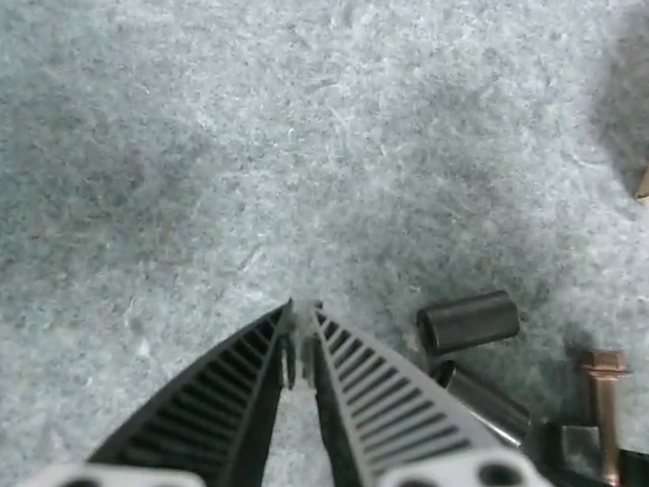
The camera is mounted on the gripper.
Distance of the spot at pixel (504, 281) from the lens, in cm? 20.9 centimeters
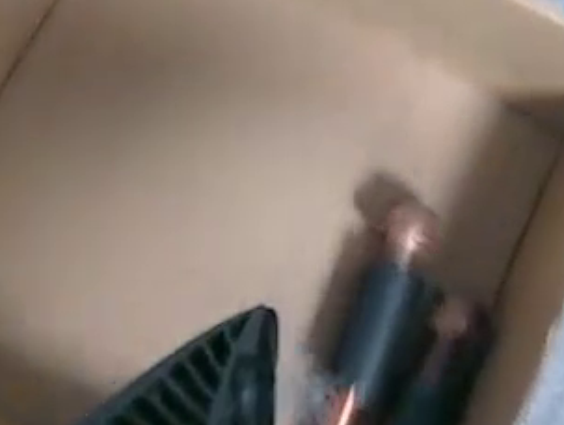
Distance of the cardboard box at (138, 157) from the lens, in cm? 23.0 centimeters
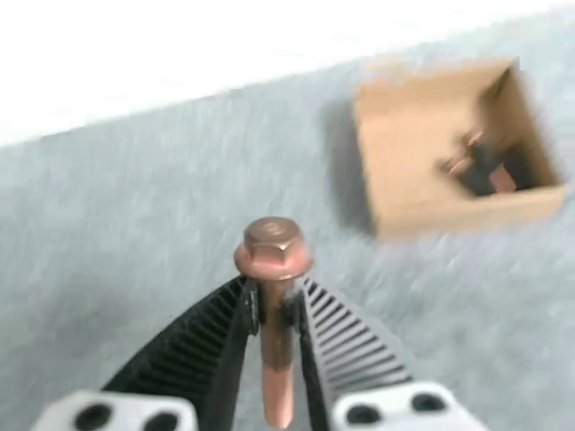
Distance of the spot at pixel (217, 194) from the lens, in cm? 44.1 centimeters
